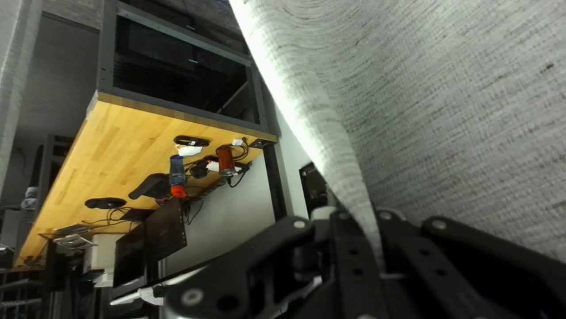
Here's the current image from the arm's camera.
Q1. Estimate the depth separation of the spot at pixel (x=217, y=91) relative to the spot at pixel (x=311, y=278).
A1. approximately 2.01m

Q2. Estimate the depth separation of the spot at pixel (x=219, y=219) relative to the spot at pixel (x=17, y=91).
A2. approximately 1.21m

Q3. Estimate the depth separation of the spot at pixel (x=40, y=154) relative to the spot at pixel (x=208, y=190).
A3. approximately 0.65m

